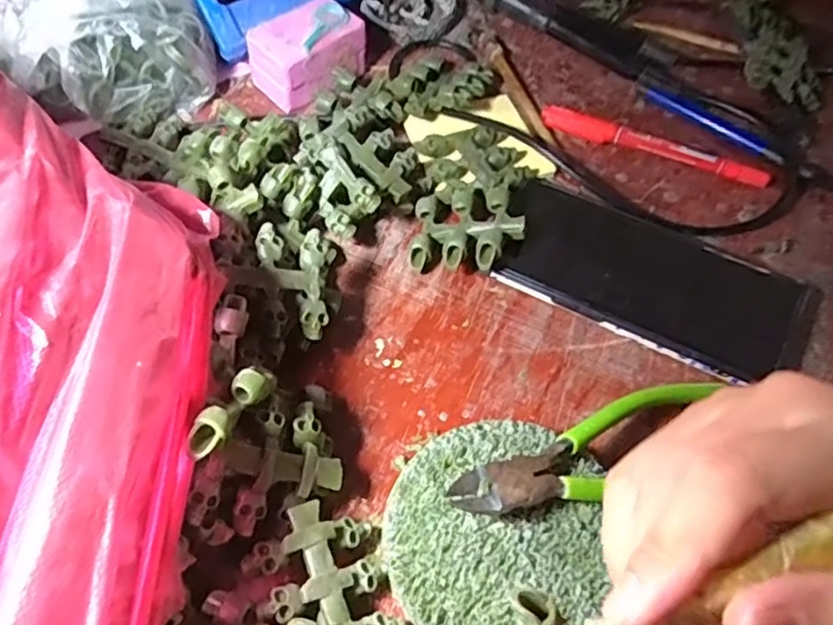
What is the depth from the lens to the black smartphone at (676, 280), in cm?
35.2
